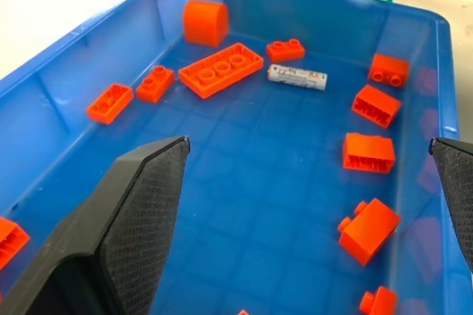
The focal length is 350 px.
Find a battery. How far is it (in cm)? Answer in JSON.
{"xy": [293, 76], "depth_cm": 27.4}
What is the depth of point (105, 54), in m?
0.235
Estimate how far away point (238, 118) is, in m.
0.253
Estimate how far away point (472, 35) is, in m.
0.400
